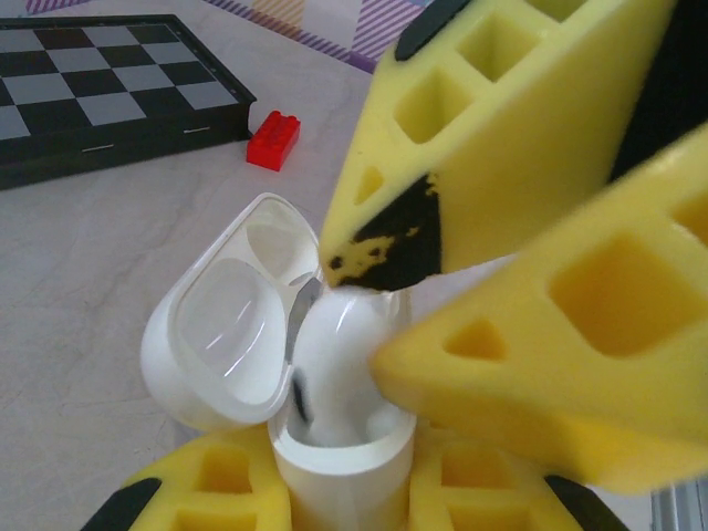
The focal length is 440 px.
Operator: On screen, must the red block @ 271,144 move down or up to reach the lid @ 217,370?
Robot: Down
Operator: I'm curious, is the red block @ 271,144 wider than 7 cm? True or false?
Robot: False
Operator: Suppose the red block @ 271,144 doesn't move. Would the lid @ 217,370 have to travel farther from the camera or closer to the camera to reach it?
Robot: Farther
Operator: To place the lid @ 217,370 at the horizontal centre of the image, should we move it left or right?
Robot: Right
